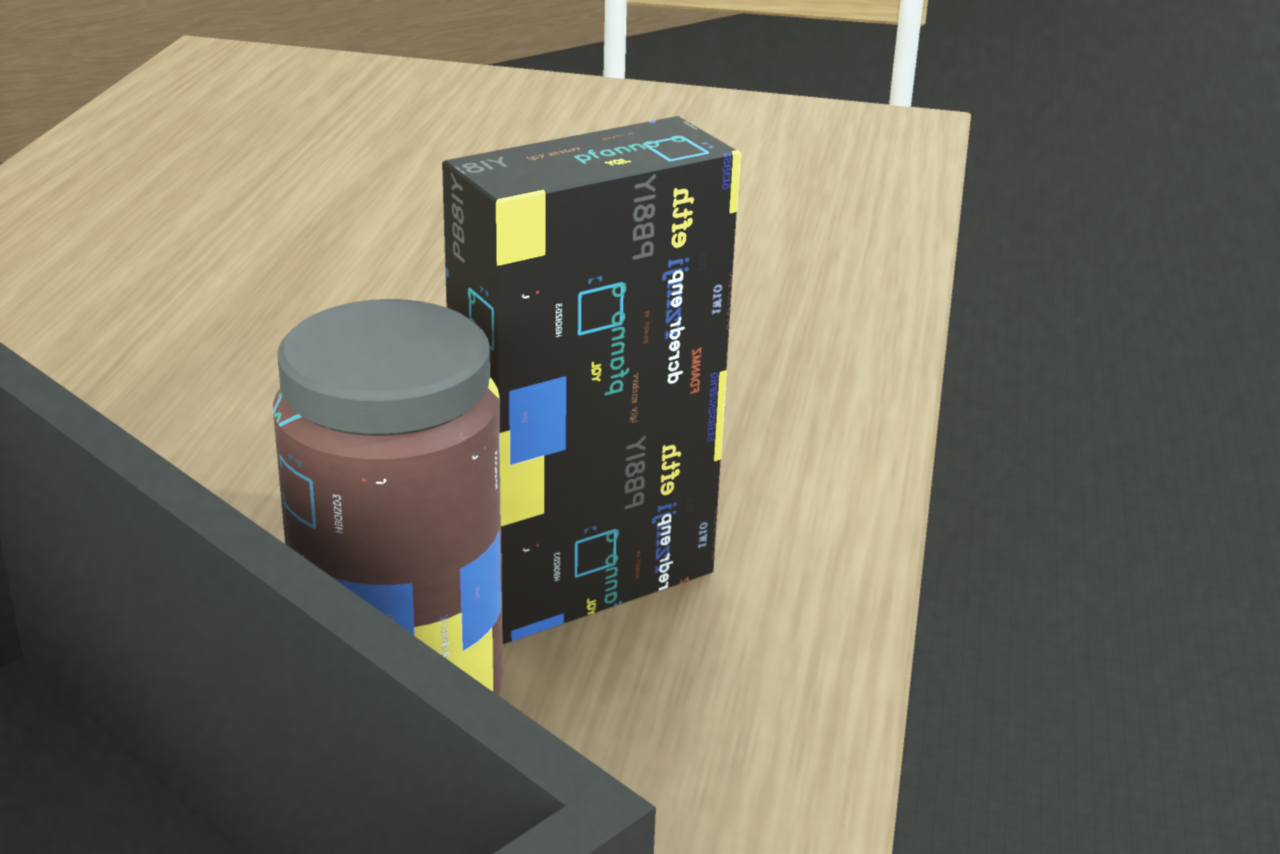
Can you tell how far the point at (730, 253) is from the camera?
approximately 58.2 centimeters
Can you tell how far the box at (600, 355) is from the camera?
approximately 57.2 centimeters
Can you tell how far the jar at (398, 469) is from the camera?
approximately 50.0 centimeters
